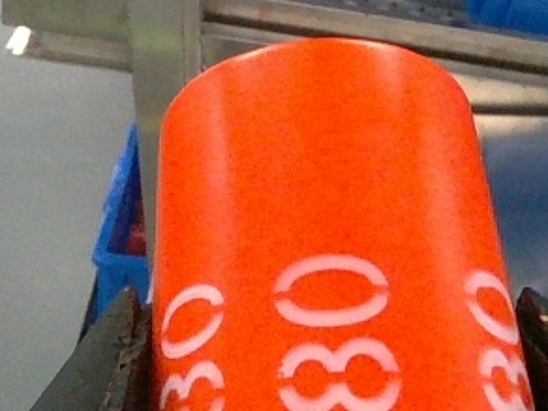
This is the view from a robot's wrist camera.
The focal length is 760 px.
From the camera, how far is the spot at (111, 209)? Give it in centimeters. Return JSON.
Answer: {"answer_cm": 107.4}
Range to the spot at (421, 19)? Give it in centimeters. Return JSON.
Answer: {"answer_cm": 73.8}
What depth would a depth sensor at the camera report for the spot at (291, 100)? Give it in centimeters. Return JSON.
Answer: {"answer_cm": 9.4}
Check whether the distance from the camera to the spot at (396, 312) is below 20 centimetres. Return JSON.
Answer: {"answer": true}
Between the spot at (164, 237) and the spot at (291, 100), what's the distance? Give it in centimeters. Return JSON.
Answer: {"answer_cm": 2.3}
